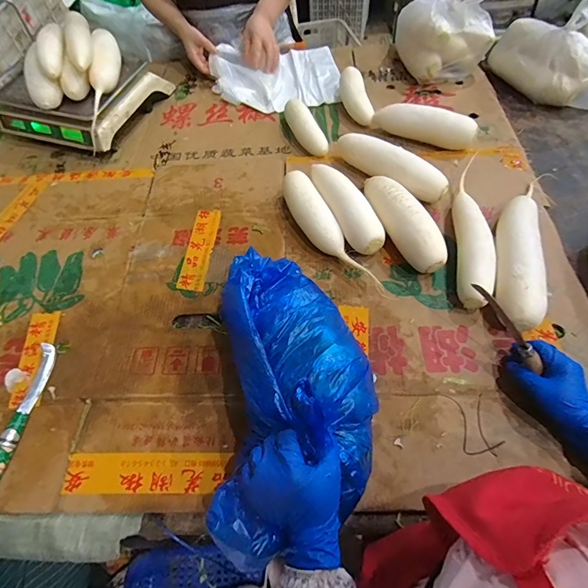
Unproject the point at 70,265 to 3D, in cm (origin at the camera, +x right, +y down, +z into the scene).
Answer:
(-42.8, -5.4, 70.9)

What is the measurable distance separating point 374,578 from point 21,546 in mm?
441

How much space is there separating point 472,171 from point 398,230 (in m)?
0.263

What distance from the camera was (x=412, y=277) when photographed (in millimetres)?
646

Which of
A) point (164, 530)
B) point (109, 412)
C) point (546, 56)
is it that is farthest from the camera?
point (546, 56)

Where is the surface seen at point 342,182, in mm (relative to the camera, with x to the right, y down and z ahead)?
(89, -204, 678)

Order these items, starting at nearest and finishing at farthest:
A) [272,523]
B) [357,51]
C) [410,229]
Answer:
[272,523] → [410,229] → [357,51]

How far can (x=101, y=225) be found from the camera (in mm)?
755

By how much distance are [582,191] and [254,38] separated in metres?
0.847

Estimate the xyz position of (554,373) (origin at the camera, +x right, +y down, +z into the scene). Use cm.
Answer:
(34.1, 10.4, 48.5)

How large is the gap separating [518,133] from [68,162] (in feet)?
3.466

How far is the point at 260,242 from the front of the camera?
0.714m

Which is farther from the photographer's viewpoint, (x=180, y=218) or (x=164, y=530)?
(x=180, y=218)

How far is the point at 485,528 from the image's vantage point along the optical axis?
28.9 cm

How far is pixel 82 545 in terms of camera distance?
46.1cm

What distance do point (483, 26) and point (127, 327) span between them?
3.389 feet

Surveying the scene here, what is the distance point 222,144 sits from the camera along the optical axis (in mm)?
880

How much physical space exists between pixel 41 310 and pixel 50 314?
21 millimetres

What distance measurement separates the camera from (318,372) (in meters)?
0.444

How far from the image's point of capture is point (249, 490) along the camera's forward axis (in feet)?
1.287

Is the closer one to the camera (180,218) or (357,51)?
(180,218)

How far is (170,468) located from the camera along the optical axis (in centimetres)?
50.3

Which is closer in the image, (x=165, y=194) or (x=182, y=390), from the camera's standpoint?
(x=182, y=390)
